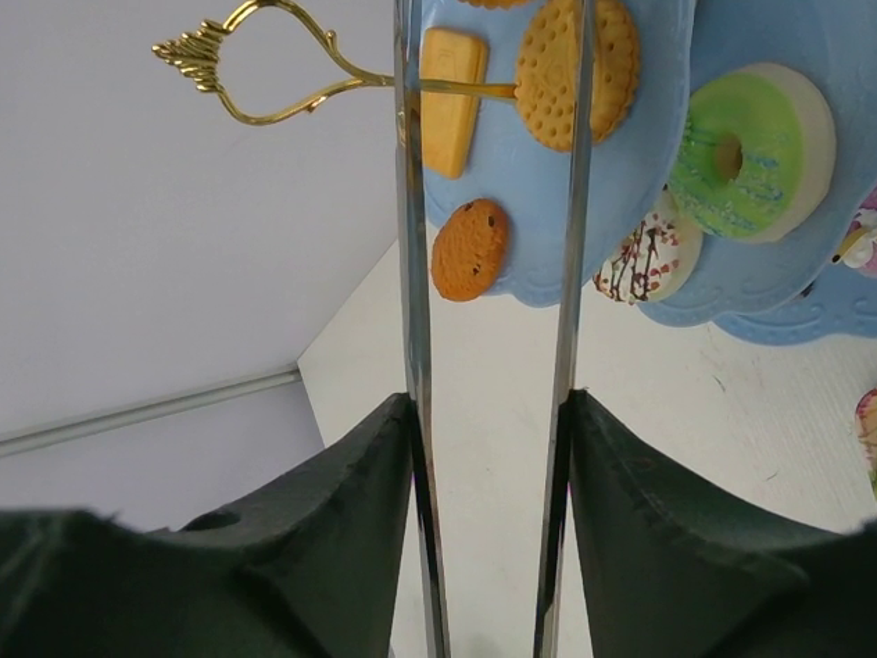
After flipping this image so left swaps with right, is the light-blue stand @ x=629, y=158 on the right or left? left
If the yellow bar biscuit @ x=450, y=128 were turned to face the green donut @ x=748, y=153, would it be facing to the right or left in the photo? right
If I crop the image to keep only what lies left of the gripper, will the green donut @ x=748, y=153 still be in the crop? no
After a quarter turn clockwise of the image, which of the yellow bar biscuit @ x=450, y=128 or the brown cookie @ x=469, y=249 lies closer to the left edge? the brown cookie
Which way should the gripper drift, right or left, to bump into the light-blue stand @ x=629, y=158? right
